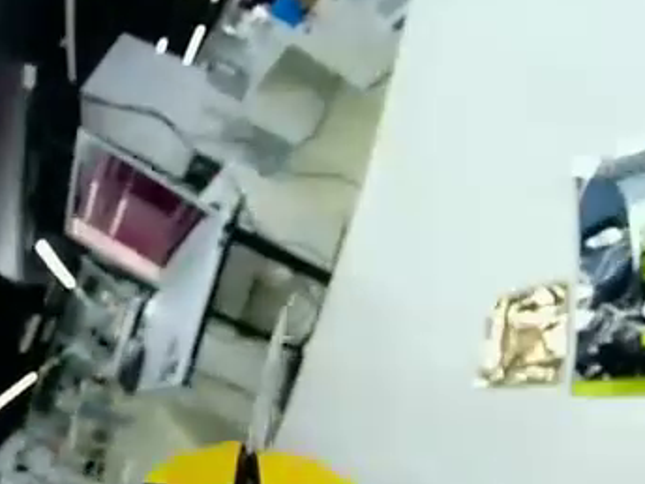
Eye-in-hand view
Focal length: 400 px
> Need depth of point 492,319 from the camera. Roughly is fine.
Roughly 26cm.
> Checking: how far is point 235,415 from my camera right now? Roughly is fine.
Roughly 167cm from the viewpoint.
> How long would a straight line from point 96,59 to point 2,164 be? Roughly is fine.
Looks like 432cm.
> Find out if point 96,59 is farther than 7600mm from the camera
nope
